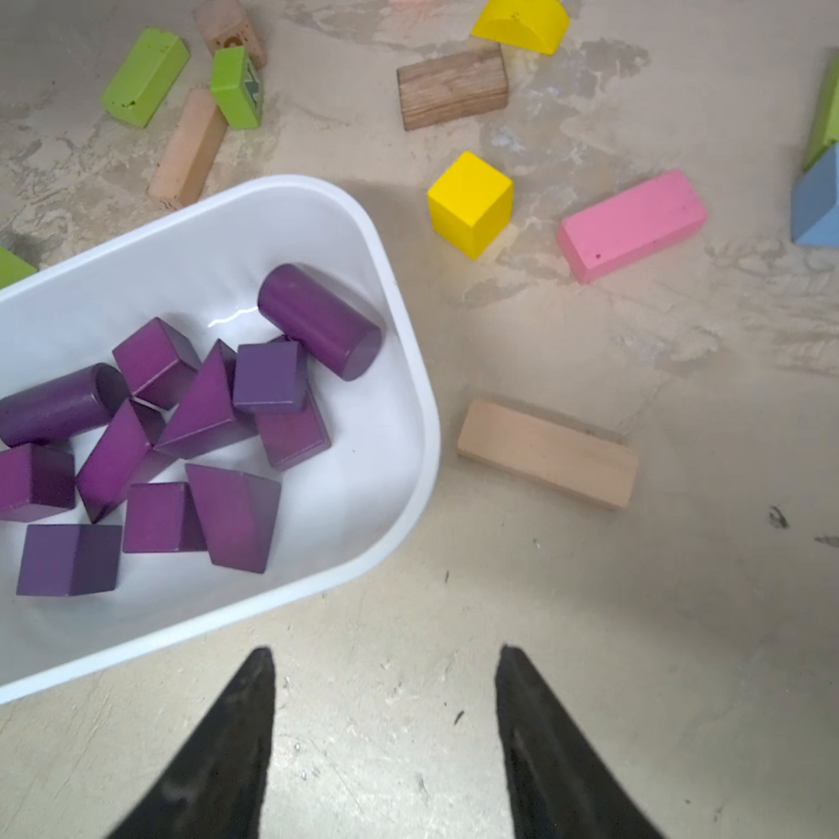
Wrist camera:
lateral delta fingertips to the yellow cube @ <471, 194>
In mm, please. Roughly is fine. right by 39
Find how much the pink bar @ <648, 217> is above or below the end effector axis, per the wrist camera. In mm, please. Roughly is fine. up by 66
L/R offset to the pink bar @ <648, 217> from the tips? In mm, please. Roughly is fine. right by 125
Is the purple cube @ <70, 554> located on the left relative to the gripper in this image? Reply YES or NO. YES.
